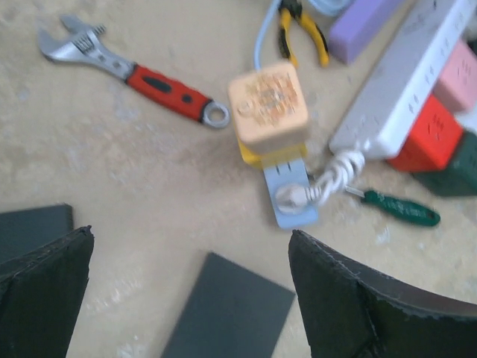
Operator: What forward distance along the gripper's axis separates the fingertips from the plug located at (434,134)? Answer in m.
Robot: I'd say 0.182 m.
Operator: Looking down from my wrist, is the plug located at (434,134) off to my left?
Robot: No.
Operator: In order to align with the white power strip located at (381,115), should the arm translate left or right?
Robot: Easy: right.
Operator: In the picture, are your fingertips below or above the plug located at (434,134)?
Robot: The fingertips appear below the plug located at (434,134) in the picture.
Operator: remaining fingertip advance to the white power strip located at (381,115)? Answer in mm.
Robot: 194 mm along the approach axis.
